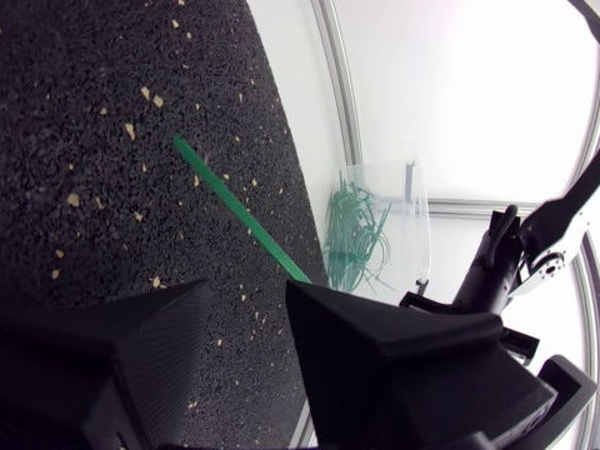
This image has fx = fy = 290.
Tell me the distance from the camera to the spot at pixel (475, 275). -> 246 mm
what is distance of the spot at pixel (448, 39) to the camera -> 449 mm
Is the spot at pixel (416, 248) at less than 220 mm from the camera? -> no
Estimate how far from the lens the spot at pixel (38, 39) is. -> 47 mm
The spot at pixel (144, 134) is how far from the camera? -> 105 mm
